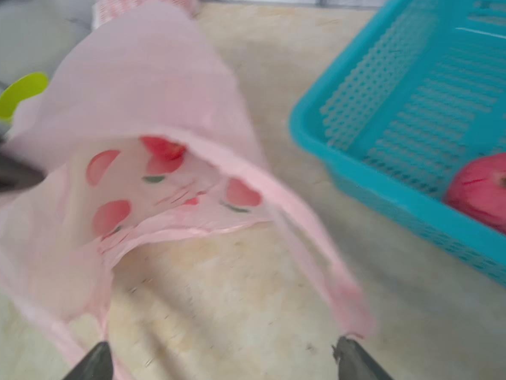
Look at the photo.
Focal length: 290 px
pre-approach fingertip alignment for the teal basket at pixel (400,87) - 20.4 cm to the right, then 2.7 cm up
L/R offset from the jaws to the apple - 19.7 cm to the right
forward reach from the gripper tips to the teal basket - 29.3 cm
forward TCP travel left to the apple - 12.0 cm
